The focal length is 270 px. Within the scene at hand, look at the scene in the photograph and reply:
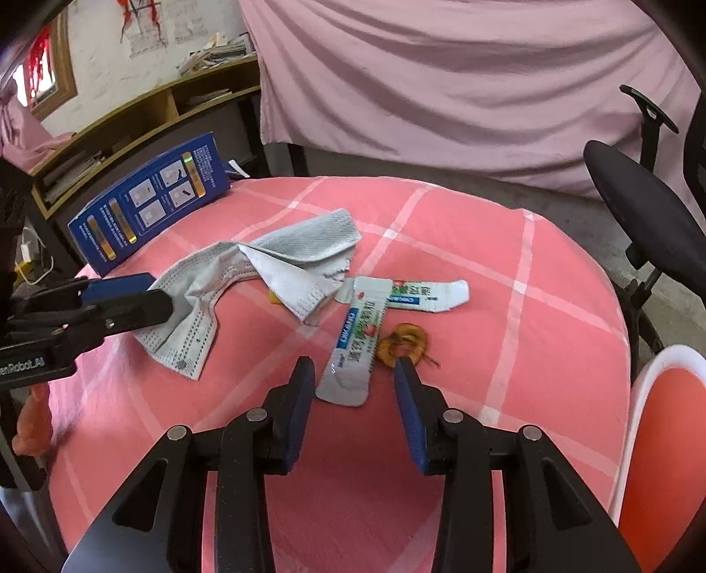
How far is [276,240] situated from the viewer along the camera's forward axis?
155 millimetres

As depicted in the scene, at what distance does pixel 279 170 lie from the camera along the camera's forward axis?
1.35 m

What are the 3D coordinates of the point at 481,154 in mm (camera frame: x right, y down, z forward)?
(428, -457, 728)

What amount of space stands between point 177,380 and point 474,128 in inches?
36.94

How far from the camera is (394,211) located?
222 millimetres

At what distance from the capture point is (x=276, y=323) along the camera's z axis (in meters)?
0.15

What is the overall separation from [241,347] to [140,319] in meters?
0.06

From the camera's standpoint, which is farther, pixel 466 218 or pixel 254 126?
pixel 254 126

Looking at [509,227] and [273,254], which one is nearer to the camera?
[273,254]

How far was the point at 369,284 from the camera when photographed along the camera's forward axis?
0.557ft

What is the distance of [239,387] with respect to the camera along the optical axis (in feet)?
0.40

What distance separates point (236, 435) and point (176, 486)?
2.6 centimetres

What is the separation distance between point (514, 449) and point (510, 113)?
90.6 centimetres

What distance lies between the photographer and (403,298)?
16.0 cm

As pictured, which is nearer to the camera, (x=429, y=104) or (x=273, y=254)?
(x=273, y=254)

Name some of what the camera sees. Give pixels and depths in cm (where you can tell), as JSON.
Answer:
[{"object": "crumpled grey face mask", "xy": [265, 273]}, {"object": "blue carton", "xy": [150, 202], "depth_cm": 21.2}, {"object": "brown dried slice", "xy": [403, 344], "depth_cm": 13.6}, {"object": "white-rimmed red container", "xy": [661, 418]}]

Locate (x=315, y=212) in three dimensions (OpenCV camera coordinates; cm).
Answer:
(-3.2, -7.3, 23.4)

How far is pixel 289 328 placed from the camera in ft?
0.49
